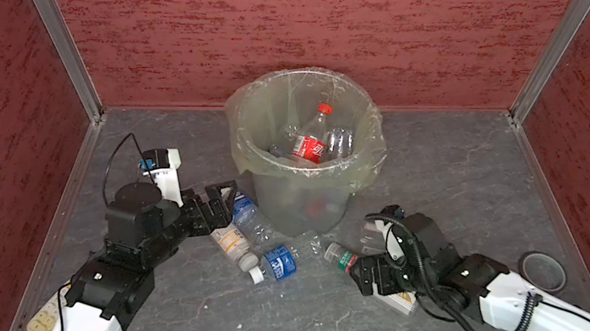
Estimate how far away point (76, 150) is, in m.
1.217
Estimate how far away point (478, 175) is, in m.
1.108
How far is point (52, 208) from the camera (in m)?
1.077
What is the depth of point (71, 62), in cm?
112.4
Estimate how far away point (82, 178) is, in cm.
112.6
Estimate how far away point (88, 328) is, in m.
0.495
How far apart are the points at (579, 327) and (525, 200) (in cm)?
62.5
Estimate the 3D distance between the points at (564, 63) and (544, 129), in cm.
17.8
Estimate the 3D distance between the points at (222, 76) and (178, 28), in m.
0.175
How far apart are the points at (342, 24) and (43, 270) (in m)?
0.885
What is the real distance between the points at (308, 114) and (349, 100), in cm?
11.4
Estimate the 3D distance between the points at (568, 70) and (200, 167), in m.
0.927
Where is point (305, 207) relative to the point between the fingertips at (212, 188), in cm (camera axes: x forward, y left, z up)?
18.0, -16.6, -5.5
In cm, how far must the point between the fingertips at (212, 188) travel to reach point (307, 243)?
26.4
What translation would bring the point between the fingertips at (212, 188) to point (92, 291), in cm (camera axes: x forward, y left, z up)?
-23.6, 10.4, -10.4
